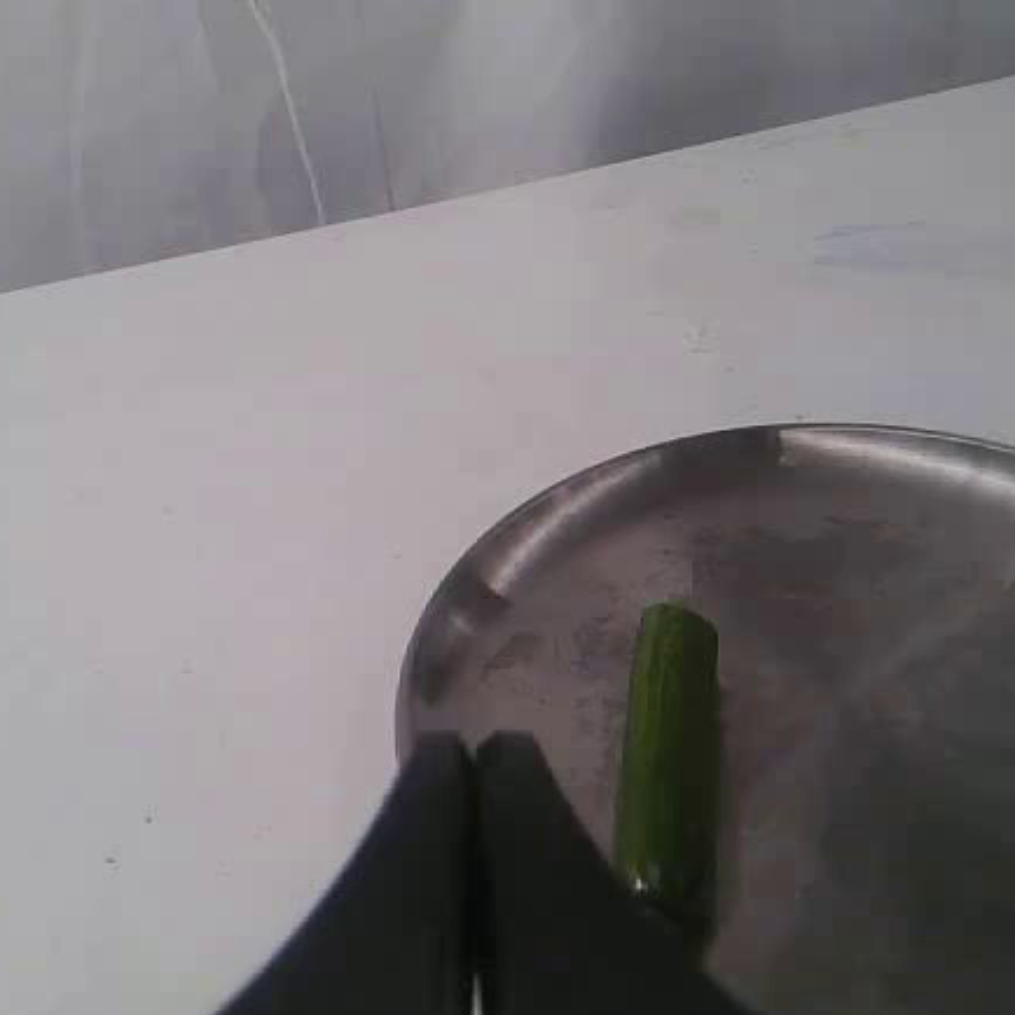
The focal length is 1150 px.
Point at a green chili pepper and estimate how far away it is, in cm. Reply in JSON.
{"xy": [670, 749], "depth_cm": 29.0}
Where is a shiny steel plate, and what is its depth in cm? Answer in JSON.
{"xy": [927, 588], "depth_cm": 35.0}
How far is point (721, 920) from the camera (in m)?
0.27
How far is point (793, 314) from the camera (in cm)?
50.7
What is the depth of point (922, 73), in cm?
72.5
